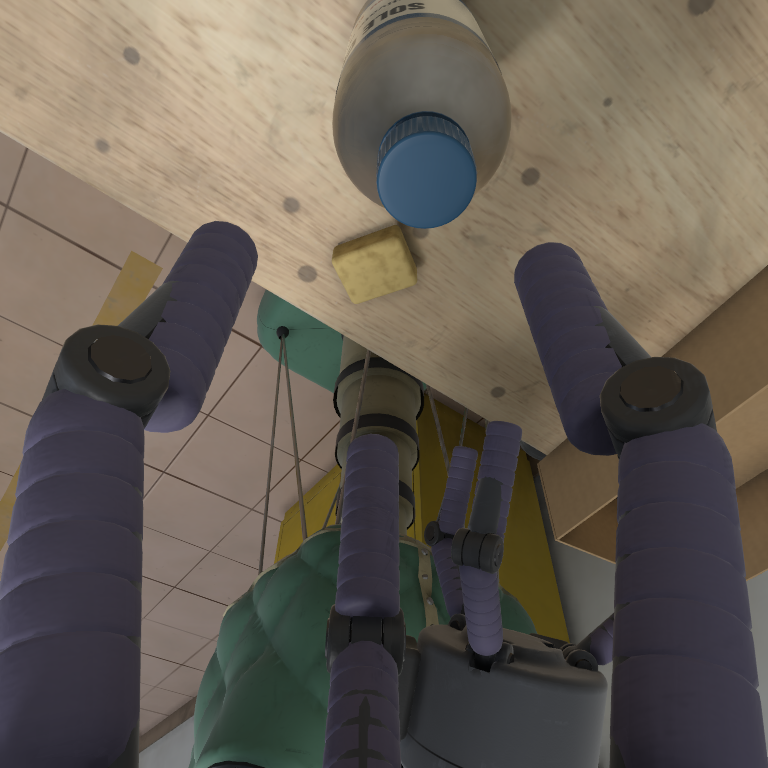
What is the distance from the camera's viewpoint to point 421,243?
416 mm

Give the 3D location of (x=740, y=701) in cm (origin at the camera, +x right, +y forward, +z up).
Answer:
(3.4, 5.6, -3.0)

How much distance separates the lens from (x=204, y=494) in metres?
2.045

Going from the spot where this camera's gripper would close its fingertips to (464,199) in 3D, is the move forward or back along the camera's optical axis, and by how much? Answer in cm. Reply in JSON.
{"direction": "forward", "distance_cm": 7.5}

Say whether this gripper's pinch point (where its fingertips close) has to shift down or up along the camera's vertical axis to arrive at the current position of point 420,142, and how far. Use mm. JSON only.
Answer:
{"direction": "up", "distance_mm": 73}

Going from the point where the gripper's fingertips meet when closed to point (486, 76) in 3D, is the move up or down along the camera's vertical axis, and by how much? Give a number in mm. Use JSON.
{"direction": "up", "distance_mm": 108}

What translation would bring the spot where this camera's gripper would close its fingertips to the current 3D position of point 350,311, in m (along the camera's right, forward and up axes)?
(-0.025, 0.324, 0.050)

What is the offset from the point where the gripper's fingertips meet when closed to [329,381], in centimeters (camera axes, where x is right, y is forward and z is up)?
(-13.0, 130.3, 0.1)

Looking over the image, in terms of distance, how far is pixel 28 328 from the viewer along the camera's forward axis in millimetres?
1588

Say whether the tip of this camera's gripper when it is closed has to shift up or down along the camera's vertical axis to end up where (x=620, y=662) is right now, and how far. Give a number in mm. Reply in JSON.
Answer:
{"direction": "down", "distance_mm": 35}

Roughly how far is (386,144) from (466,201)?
0.033 metres

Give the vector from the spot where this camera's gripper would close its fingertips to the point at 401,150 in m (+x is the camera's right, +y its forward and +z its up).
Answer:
(0.006, 0.064, 0.071)

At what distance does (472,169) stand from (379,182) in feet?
0.102

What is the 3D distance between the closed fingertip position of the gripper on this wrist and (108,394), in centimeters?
6.5

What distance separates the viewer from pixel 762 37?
33.0cm

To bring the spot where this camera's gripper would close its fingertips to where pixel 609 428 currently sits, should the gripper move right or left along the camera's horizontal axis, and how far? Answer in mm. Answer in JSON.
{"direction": "right", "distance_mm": 33}

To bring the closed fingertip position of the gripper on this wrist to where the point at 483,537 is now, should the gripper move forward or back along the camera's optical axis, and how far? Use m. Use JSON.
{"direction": "forward", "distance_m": 0.088}

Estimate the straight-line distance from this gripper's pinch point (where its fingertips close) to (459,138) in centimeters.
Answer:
10.2

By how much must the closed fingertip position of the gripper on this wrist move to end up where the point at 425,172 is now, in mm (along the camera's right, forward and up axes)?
(14, 68, 65)

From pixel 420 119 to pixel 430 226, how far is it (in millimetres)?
35
